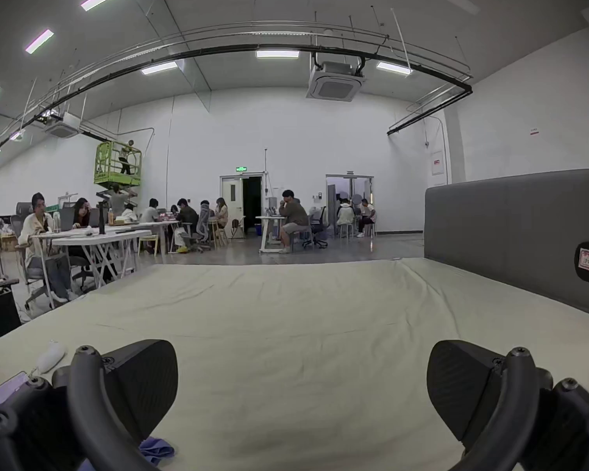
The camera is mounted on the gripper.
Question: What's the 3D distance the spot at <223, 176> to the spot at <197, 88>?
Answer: about 9.7 ft

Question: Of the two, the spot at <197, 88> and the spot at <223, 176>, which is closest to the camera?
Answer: the spot at <197, 88>

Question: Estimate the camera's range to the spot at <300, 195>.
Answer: about 23.5 ft

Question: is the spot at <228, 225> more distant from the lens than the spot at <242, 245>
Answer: yes

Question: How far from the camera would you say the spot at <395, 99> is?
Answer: about 22.8 ft

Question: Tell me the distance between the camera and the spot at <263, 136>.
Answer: about 22.5 ft

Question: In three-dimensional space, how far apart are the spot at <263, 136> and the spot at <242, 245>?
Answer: about 12.1 ft

